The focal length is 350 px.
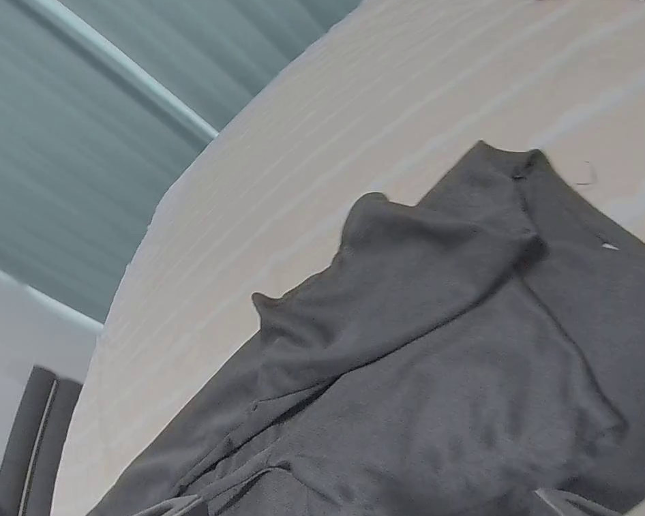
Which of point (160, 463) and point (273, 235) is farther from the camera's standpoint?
point (273, 235)

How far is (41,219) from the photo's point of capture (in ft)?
5.676

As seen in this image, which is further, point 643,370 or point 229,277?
point 229,277

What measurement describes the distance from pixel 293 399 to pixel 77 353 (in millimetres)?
2462

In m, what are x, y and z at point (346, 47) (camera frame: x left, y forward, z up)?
(-0.043, 0.718, 0.454)

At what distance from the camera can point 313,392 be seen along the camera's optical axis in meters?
0.189

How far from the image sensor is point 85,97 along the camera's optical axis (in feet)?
4.643

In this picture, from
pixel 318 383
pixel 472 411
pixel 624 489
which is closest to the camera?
pixel 624 489

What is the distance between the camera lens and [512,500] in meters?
0.091

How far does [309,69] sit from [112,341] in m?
0.786

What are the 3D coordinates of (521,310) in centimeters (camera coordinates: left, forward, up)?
(-8.3, 13.2, -2.0)

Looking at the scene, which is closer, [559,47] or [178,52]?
[559,47]

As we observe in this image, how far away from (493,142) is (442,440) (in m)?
0.197

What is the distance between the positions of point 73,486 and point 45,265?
1.916 metres

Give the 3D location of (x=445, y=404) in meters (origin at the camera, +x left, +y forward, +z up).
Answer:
(-0.051, 0.131, -0.060)

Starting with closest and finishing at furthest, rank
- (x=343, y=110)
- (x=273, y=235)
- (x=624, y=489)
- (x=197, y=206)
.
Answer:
(x=624, y=489)
(x=273, y=235)
(x=343, y=110)
(x=197, y=206)

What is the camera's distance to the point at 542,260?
0.143 metres

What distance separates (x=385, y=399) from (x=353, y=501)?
4.9 cm

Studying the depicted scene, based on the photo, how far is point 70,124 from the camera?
1.477 metres

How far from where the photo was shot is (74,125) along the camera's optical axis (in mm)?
1483

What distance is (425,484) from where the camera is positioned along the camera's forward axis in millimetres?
115

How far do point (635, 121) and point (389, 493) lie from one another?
23.5 centimetres

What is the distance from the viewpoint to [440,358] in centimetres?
14.6
